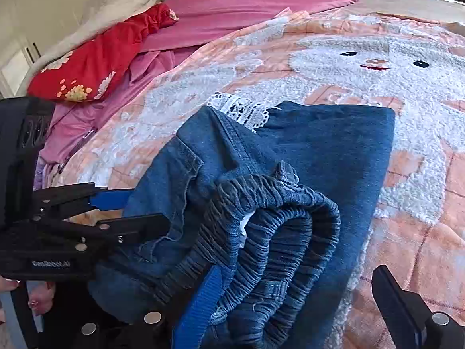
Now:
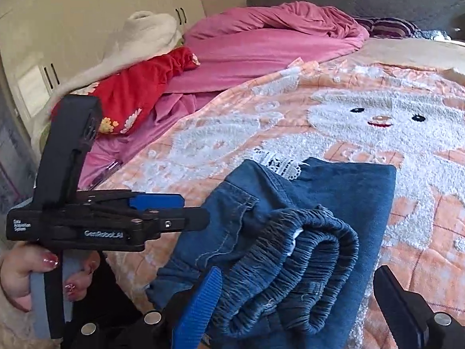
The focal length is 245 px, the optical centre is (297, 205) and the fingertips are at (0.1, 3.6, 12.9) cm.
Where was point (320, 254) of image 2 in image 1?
[287, 233]
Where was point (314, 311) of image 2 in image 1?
[276, 318]
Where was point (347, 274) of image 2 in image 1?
[322, 266]
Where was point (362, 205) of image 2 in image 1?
[349, 158]
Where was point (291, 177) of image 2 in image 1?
[256, 125]
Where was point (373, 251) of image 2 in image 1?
[361, 226]
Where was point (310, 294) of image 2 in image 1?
[268, 300]
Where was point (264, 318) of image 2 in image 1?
[212, 328]
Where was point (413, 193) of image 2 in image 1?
[418, 146]
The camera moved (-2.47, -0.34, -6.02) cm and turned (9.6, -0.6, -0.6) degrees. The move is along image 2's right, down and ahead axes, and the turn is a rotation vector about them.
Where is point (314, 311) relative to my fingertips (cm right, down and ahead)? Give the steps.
Match in image 1: (276, 318)
Lens distortion: small
Without the rotation = (276, 318) rotated by (-9.6, 0.6, 0.6) degrees = (275, 372)
Parallax in y = 372 - 311 = 61 px
Pixels from centre = 372 - 205 = 167 px
Depth = (focal length × move down - pixels from centre × move ahead) / parallax = (245 × (-0.34) - 167 × (-6.02)) / 61 = (-83.3 - (-1005.34)) / 61 = 922.04 / 61 = 15.1 cm
Right of the camera ≈ 1.2 cm
Down from the camera ≈ 7.0 cm
Offset = (right, down, depth) - fingertips = (1.2, 7.0, 15.1) - (0.1, 3.6, 12.9) = (1.1, 3.4, 2.2) cm
Between the fingers? no
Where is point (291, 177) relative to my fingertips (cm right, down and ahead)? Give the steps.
Match in image 1: (256, 125)
Lens distortion: small
Without the rotation = (256, 125) rotated by (-9.6, 0.6, 0.6) degrees = (261, 168)
Parallax in x = 261 - 291 = -30 px
Pixels from centre = 261 - 297 = -36 px
Depth = (focal length × move right - pixels from centre × move ahead) / parallax = (245 × (-2.47) - (-36) × (-6.02)) / (-30) = (-605.15 - 216.72) / (-30) = -821.87 / (-30) = 27.4 cm
Right of the camera = (x - centre x) × depth / focal length = (291 - 297) × 27.4 / 245 = -0.7 cm
Down from the camera = (y - centre y) × depth / focal length = (177 - 205) × 27.4 / 245 = -3.1 cm
Offset = (right, down, depth) - fingertips = (-0.7, -3.1, 27.4) - (0.1, 3.6, 12.9) = (-0.8, -6.7, 14.5) cm
Between the fingers? no
